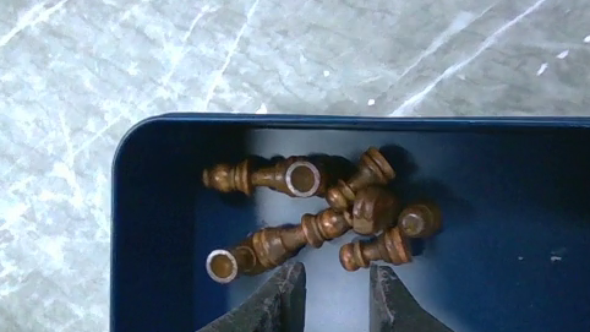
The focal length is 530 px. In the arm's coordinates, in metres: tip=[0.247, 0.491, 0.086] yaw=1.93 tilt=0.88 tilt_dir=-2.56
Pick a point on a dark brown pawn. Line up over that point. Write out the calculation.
Dark brown pawn: pixel (388, 250)
Going straight down, the gripper lands at: (390, 253)
Offset right in the image ≈ 0.003 m
Offset up in the image ≈ 0.003 m
Image right, in the arm's axes = (cos(yaw), sin(yaw)) = (cos(1.93), sin(1.93)) = (-0.352, 0.936)
Image up, in the arm's axes = (-sin(yaw), cos(yaw)) = (-0.936, -0.352)
Move = offset right * image right + offset up * image up = 0.003 * (-0.352, 0.936) + 0.003 * (-0.936, -0.352) = (-0.004, 0.002) m
New position = tip + move = (0.247, 0.491) + (-0.004, 0.002) = (0.243, 0.493) m
Length of the move = sqrt((-0.004)^2 + 0.002^2) = 0.004 m
Lined up before moving (within 0.02 m)? 0.004 < 0.02, so yes
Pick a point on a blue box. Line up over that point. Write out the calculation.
Blue box: pixel (555, 262)
Going straight down, the gripper lands at: (390, 253)
Offset right in the image ≈ 0.064 m
Offset up in the image ≈ -0.001 m
Image right, in the arm's axes = (cos(yaw), sin(yaw)) = (cos(1.93), sin(1.93)) = (-0.352, 0.936)
Image up, in the arm's axes = (-sin(yaw), cos(yaw)) = (-0.936, -0.352)
Move = offset right * image right + offset up * image up = 0.064 * (-0.352, 0.936) + (-0.001) * (-0.936, -0.352) = (-0.022, 0.060) m
New position = tip + move = (0.247, 0.491) + (-0.022, 0.060) = (0.225, 0.551) m
Length of the move = sqrt((-0.022)^2 + 0.060^2) = 0.064 m
Lined up before moving (within 0.02 m)? 0.064 >= 0.02, so no
